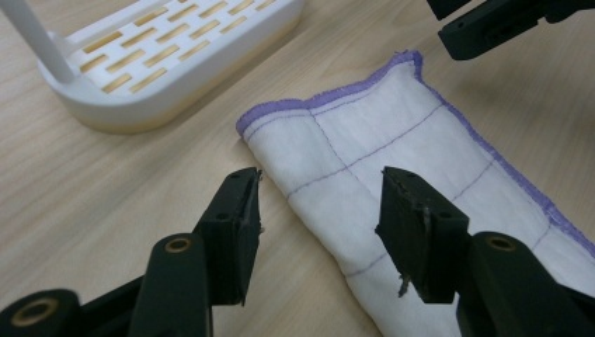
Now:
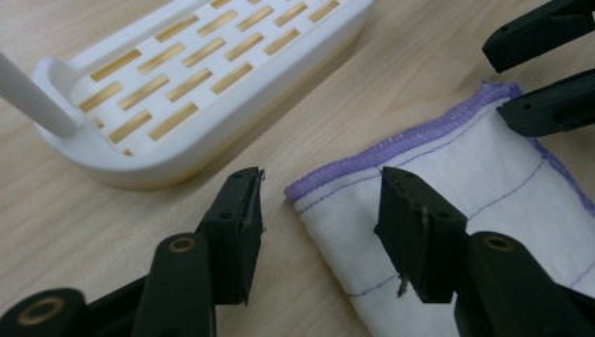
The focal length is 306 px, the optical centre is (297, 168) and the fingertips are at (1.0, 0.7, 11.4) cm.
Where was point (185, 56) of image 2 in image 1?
[158, 36]
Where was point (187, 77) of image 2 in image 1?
[159, 51]
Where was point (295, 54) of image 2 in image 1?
[242, 29]
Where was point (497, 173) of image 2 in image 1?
[403, 114]
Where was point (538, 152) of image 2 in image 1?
[436, 99]
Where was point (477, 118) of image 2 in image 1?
[388, 75]
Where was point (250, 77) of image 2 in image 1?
[207, 46]
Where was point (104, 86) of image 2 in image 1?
[94, 56]
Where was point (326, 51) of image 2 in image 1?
[269, 31]
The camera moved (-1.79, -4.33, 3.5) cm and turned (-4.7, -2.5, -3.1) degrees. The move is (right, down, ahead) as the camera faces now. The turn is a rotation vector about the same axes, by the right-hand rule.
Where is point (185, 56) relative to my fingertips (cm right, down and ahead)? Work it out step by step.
In image 1: (158, 36)
Lens distortion: small
Corrected for the turn = (158, 36) rotated by (4.7, 2.5, 3.1) degrees = (177, 1)
Shift in y = 1 - 56 = -55 px
Pixels from centre = 1 - 168 = -167 px
Depth = (focal length * move down - pixels from centre * move ahead) / shift = (306 * (-4.33) - (-167) * 3.5) / (-55) = (-1324.98 - (-584.5)) / (-55) = -740.48 / (-55) = 13.5 cm
Right of the camera = (x - centre x) * depth / focal length = (185 - 297) * 13.5 / 306 = -4.9 cm
Down from the camera = (y - centre y) * depth / focal length = (56 - 168) * 13.5 / 306 = -4.9 cm
From the fingertips = (right, down, depth) - fingertips = (-4.9, -4.9, 13.5) - (1.0, 0.7, 11.4) = (-5.9, -5.6, 2.1) cm
Between the fingers? no
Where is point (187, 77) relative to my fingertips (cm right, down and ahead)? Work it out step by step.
In image 1: (159, 51)
Lens distortion: small
Corrected for the turn = (159, 51) rotated by (4.7, 2.5, 3.1) degrees = (177, 17)
Shift in y = 17 - 77 = -60 px
Pixels from centre = 17 - 168 = -151 px
Depth = (focal length * move down - pixels from centre * move ahead) / shift = (306 * (-4.33) - (-151) * 3.5) / (-60) = (-1324.98 - (-528.5)) / (-60) = -796.48 / (-60) = 13.3 cm
Right of the camera = (x - centre x) * depth / focal length = (187 - 297) * 13.3 / 306 = -4.8 cm
Down from the camera = (y - centre y) * depth / focal length = (77 - 168) * 13.3 / 306 = -4.0 cm
From the fingertips = (right, down, depth) - fingertips = (-4.8, -4.0, 13.3) - (1.0, 0.7, 11.4) = (-5.8, -4.7, 1.9) cm
Between the fingers? no
